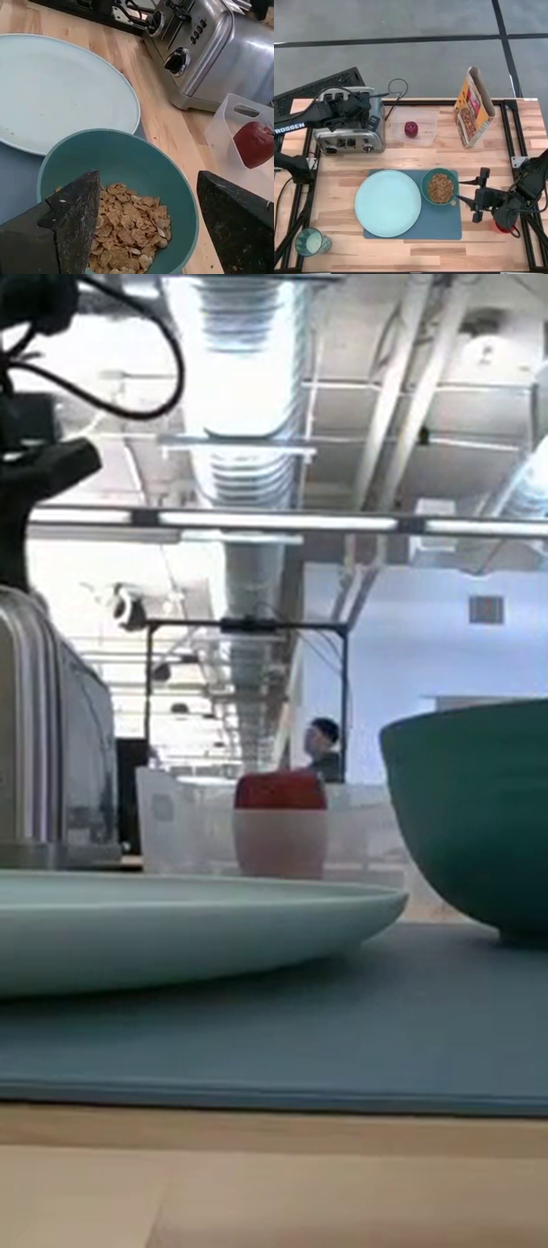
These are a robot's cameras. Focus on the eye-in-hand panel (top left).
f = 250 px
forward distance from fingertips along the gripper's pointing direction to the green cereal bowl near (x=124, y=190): 151mm
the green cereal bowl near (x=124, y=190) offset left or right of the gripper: 15mm to the left
